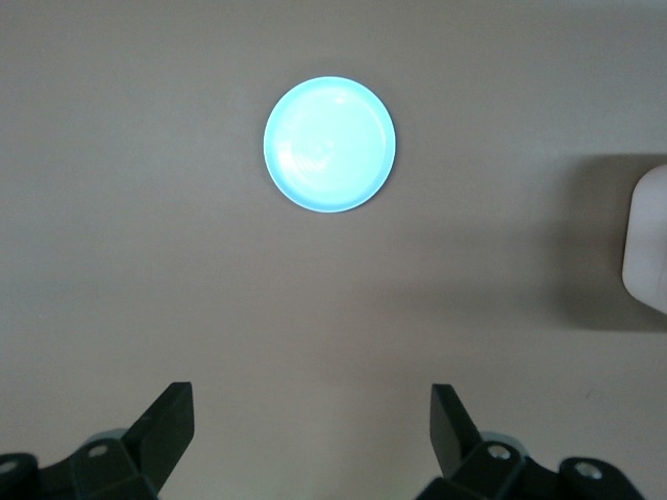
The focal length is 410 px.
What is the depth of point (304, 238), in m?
0.607
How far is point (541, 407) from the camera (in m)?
0.629
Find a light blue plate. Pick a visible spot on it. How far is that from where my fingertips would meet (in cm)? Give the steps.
Where the fingertips would meet: at (311, 407), depth ≈ 16.4 cm
Light blue plate: at (329, 135), depth ≈ 57.5 cm
Ahead = object depth - fingertip depth = 57.5 - 16.4 = 41.1 cm
Right of the fingertips ≈ 0.0 cm
Down from the fingertips ≈ -23.1 cm
Straight-line distance = √(ahead² + right² + down²) = √(41.1² + 0.0² + (-23.1)²) = 47.1 cm
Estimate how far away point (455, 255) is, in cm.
59.9
